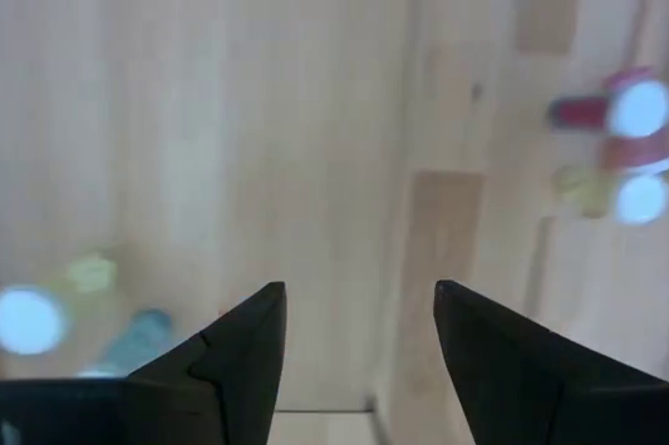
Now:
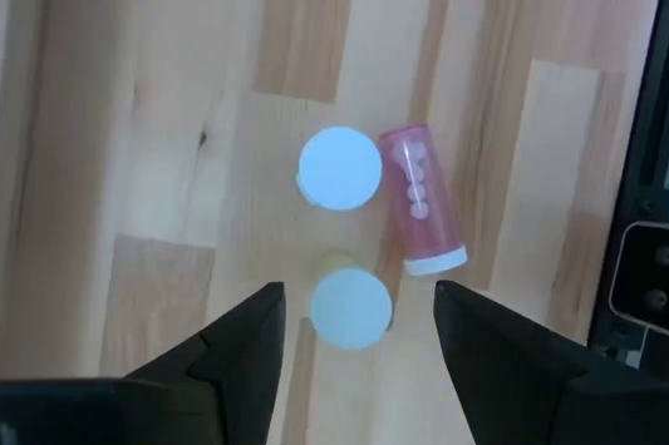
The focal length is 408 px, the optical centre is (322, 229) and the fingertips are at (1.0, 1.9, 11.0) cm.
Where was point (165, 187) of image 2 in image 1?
[449, 132]
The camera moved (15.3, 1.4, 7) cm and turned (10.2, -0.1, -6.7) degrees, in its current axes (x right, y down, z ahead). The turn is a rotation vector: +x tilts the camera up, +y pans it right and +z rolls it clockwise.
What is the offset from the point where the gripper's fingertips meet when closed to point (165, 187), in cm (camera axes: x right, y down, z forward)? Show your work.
In image 1: (449, 132)
Lens distortion: small
Without the rotation = (449, 132) rotated by (-10.2, 0.1, 6.7) degrees = (453, 221)
Parallax in x = 453 - 165 = 288 px
Pixels from centre = 453 - 322 = 131 px
Depth = (focal length × move right - pixels from centre × move ahead) / parallax = (408 × 15.3 - 131 × 7) / 288 = (6242.4 - 917) / 288 = 5325.4 / 288 = 18.5 cm
Right of the camera = (x - centre x) × depth / focal length = (165 - 322) × 18.5 / 408 = -7.1 cm
Down from the camera = (y - centre y) × depth / focal length = (187 - 229) × 18.5 / 408 = -1.9 cm
Offset = (right, down, depth) - fingertips = (-7.1, -1.9, 18.5) - (1.0, 1.9, 11.0) = (-8.1, -3.8, 7.5) cm
Would the fingertips close on that exact spot? no
